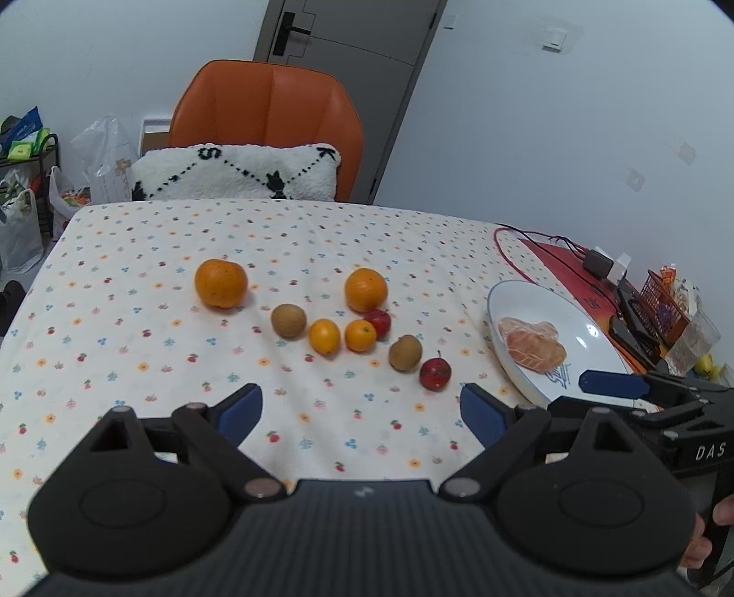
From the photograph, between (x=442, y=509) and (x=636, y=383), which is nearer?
(x=442, y=509)

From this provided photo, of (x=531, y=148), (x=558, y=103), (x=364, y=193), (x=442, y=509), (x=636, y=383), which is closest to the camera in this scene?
(x=442, y=509)

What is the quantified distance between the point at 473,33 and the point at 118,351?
5.912 feet

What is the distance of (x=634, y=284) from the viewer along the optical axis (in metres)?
0.76

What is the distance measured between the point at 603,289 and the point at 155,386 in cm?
78.1

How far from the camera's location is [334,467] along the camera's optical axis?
192mm

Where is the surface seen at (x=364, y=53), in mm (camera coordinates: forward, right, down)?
(1425, 5, -1320)

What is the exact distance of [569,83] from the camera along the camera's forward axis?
0.83 m

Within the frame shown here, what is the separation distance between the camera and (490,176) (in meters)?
1.25

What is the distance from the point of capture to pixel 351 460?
0.655ft

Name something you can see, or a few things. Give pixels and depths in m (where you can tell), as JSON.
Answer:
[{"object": "white cushion", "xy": [239, 172], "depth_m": 0.638}, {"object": "rack", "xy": [44, 153]}, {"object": "glass", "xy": [693, 340]}, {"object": "small basket", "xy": [665, 299]}, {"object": "orange chair", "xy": [271, 120], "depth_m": 0.741}, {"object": "white plate", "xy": [592, 335], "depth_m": 0.358}]

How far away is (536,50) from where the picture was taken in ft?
3.00

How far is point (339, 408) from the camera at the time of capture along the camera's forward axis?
0.23 metres

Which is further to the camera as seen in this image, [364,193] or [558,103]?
[364,193]

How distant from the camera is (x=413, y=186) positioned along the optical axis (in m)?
1.73

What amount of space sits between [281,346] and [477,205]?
4.218ft

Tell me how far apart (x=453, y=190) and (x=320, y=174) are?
0.89 metres

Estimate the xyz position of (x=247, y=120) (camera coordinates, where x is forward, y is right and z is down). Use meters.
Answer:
(0.703, -0.280, -0.449)
